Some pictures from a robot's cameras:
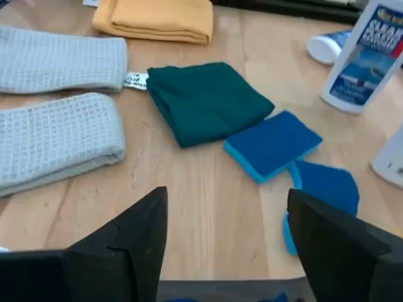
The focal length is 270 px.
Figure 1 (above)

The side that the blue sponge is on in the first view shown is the right.
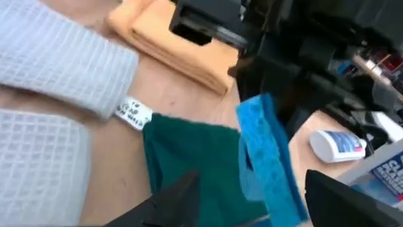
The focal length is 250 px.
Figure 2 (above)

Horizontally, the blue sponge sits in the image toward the right.
